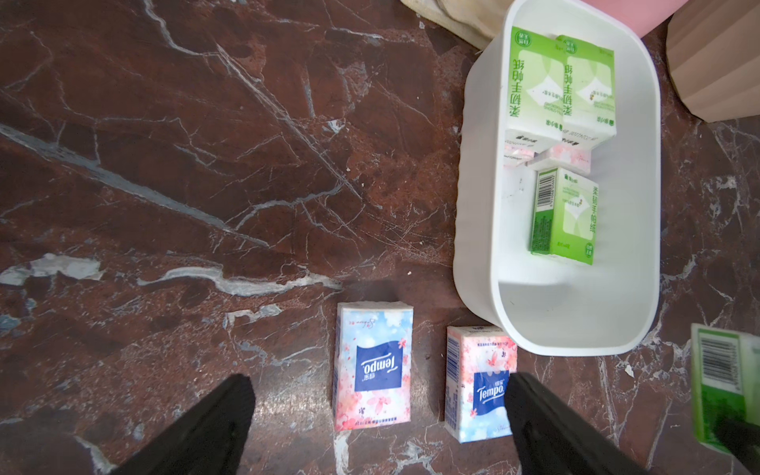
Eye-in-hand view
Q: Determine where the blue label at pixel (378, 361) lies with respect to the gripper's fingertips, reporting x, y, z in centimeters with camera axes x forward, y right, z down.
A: (8.1, 0.0, 2.7)
